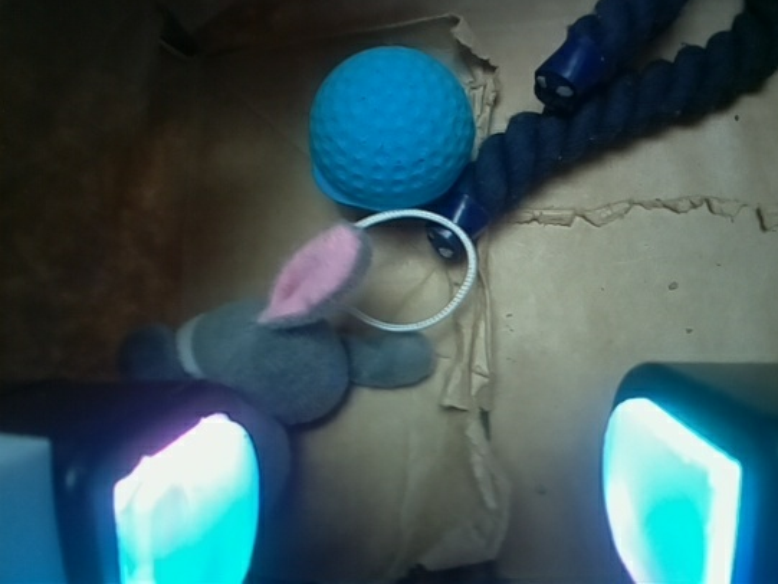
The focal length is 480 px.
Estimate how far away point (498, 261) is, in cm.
13.0
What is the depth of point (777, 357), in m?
0.11
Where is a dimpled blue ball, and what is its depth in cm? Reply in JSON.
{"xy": [391, 117], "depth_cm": 10.2}
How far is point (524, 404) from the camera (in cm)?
12.1
